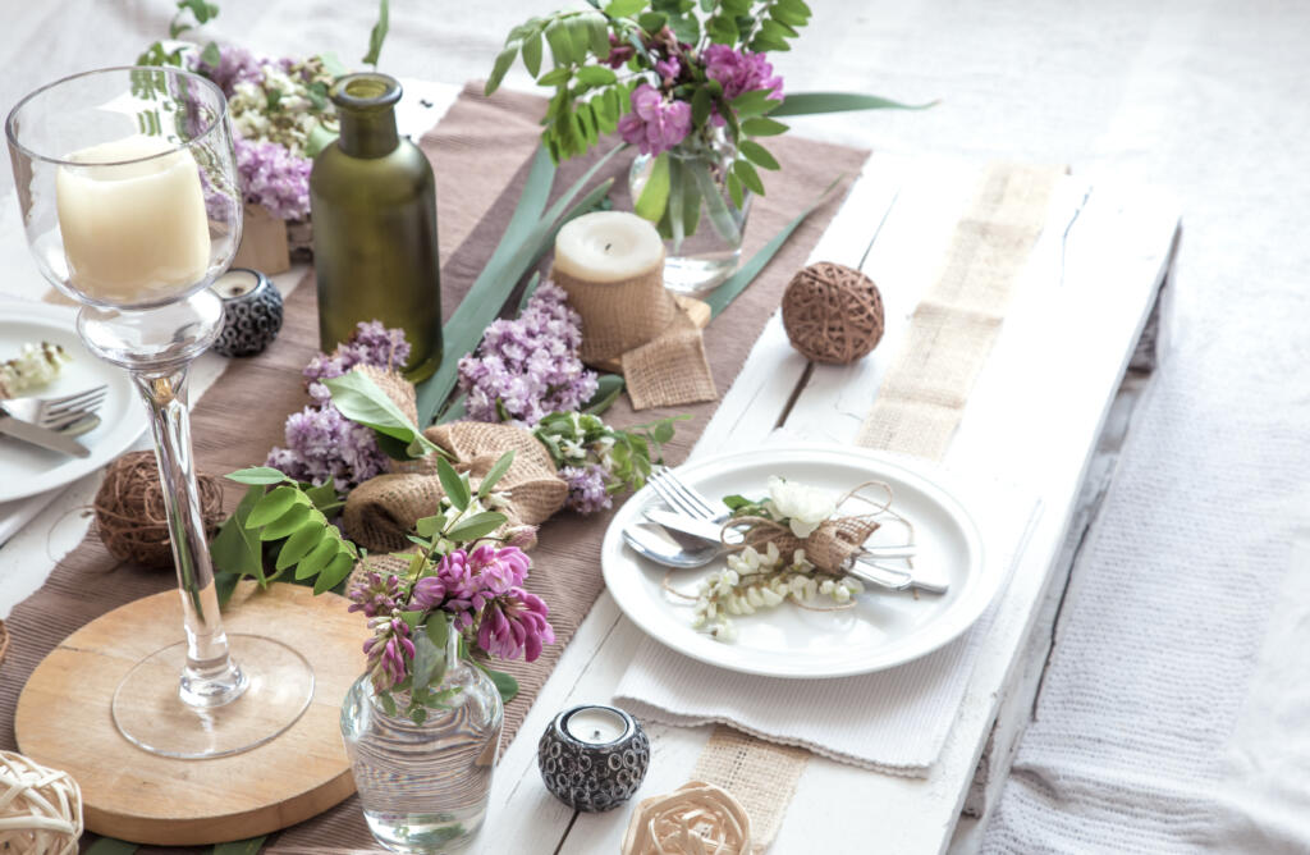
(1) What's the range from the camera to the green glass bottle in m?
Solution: Looks like 1.54 m.
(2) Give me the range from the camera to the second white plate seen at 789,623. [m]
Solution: Roughly 1.41 m.
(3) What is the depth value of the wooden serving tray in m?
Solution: Estimated at 1.29 m.
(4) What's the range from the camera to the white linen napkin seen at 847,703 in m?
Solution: Roughly 1.36 m from the viewpoint.
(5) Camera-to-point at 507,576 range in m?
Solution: Roughly 1.17 m from the viewpoint.
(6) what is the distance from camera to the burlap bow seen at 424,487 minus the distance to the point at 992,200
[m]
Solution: I'd say -0.44 m.
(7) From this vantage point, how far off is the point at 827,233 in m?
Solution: Looks like 1.83 m.
